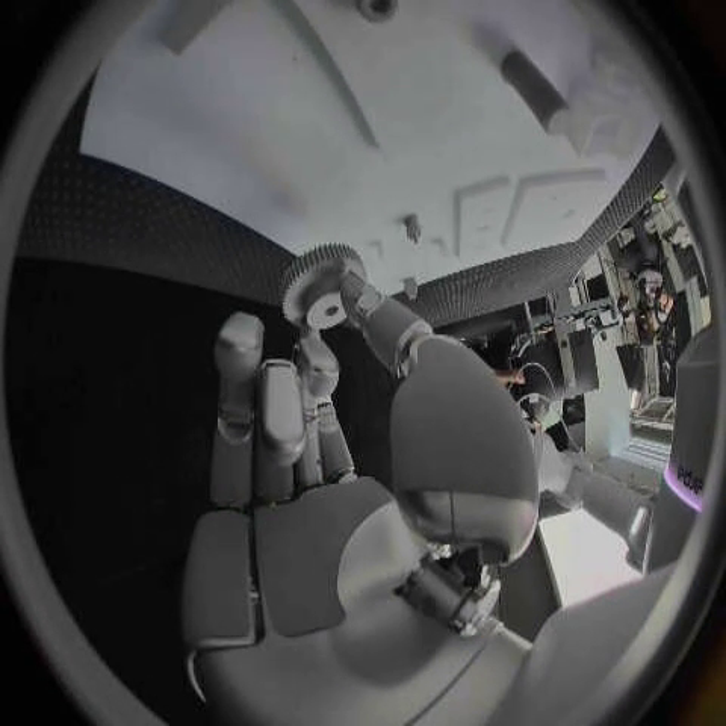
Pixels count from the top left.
<question>Find the depth of the point at (204, 268). [m]</question>
<answer>0.18 m</answer>
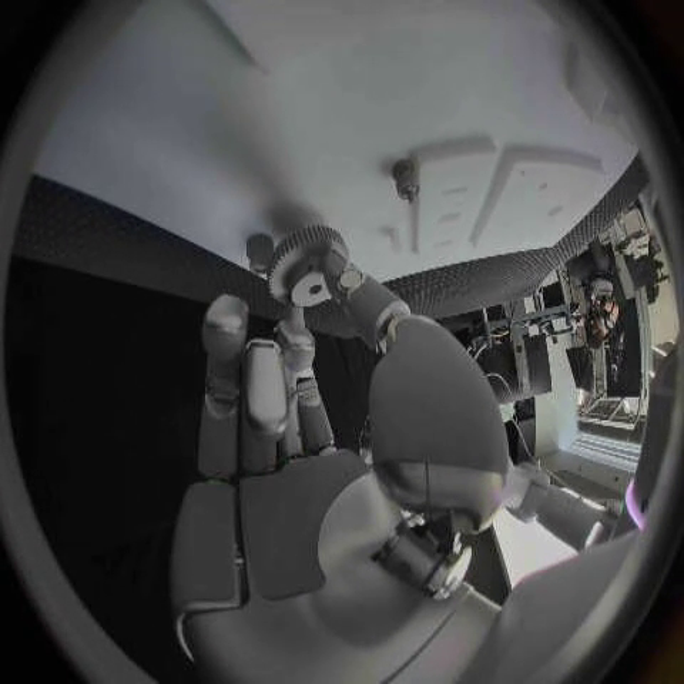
<question>Find the depth of the short peg at (405, 178). [m]</question>
<answer>0.09 m</answer>
